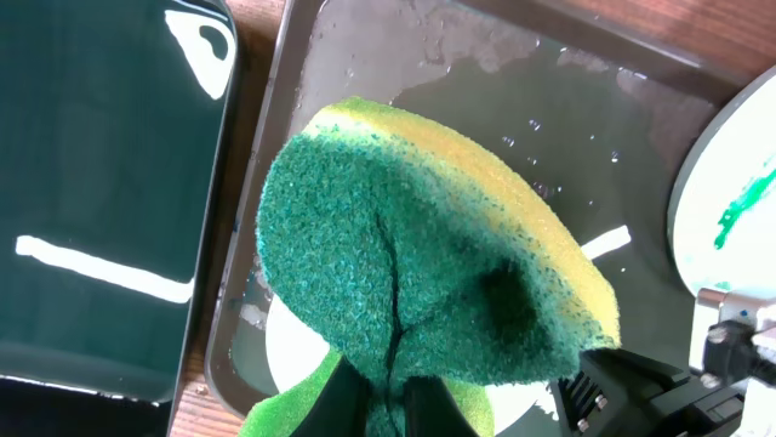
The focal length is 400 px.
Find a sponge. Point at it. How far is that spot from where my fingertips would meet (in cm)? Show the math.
Where the fingertips would meet: at (384, 358), depth ≈ 9.5 cm
Sponge: at (427, 265), depth ≈ 6.9 cm
Forward = object depth - fingertip depth = 6.9 - 9.5 = -2.6 cm
Right of the fingertips ≈ 0.8 cm
Down from the fingertips ≈ -2.6 cm
Distance = sqrt(forward^2 + right^2 + down^2) = sqrt((-2.6)^2 + 0.8^2 + (-2.6)^2) = 3.8 cm
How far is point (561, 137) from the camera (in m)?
0.229
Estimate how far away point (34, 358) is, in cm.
25.5
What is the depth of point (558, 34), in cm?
21.0
